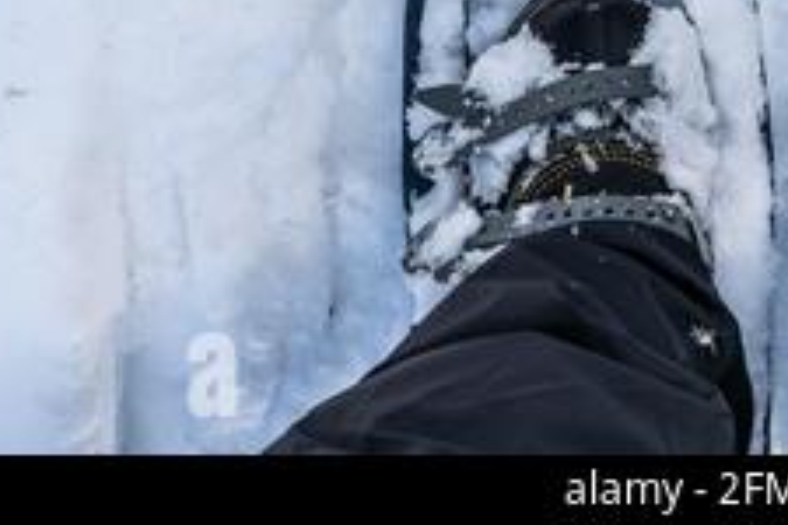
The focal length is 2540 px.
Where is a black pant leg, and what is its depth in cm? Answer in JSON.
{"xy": [558, 358], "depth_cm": 117.3}
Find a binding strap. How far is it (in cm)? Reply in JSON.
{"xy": [541, 225], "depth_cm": 134.1}
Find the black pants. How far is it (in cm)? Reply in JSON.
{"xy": [695, 397], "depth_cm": 120.5}
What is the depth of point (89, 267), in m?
1.40
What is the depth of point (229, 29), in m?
1.45
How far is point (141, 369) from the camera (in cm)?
144.3
